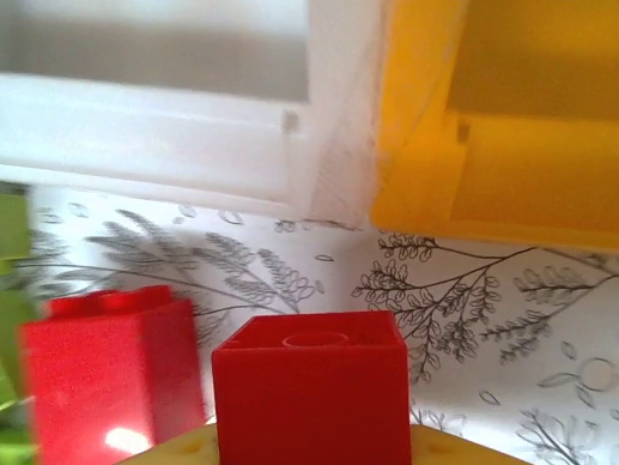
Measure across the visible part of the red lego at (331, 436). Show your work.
Physical size ≈ 3.1 cm
Edges: (219, 441), (409, 434)
Apparent size = √((409 − 219)² + (441 − 434)²) = 190 px
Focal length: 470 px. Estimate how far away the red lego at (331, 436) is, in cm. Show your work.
Distance = focal length × physical size / apparent size = 470 × 3.1 / 190 = 7.7 cm
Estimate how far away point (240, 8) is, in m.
0.127
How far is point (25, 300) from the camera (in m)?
0.141
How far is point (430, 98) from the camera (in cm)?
7.0
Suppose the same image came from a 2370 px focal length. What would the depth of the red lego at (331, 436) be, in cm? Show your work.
Distance = focal length × physical size / apparent size = 2370 × 3.1 / 190 = 38.7 cm
